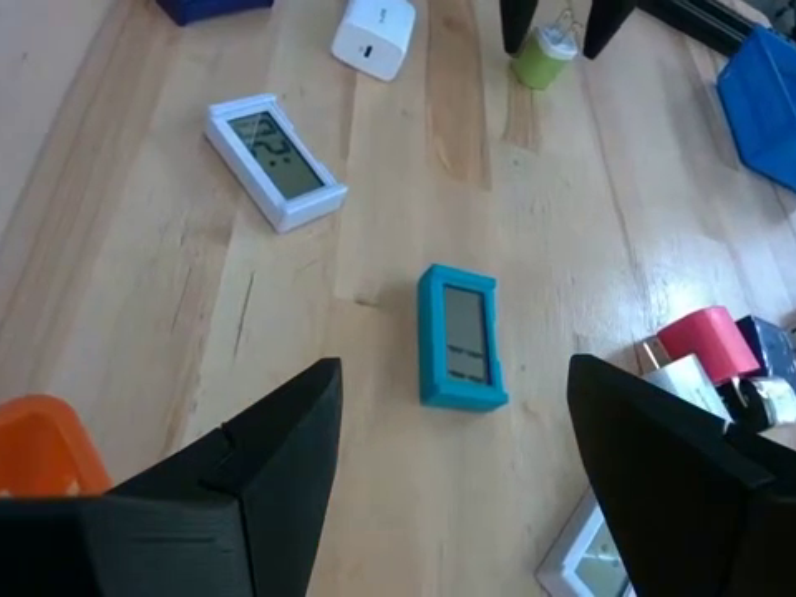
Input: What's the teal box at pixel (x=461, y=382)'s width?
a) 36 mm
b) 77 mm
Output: a) 36 mm
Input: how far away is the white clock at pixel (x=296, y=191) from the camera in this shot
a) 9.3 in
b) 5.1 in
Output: a) 9.3 in
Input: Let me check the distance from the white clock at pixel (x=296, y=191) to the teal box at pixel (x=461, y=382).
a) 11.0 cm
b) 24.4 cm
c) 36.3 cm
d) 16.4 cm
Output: a) 11.0 cm
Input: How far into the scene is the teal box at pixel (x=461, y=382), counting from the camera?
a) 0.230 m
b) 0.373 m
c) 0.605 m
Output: a) 0.230 m
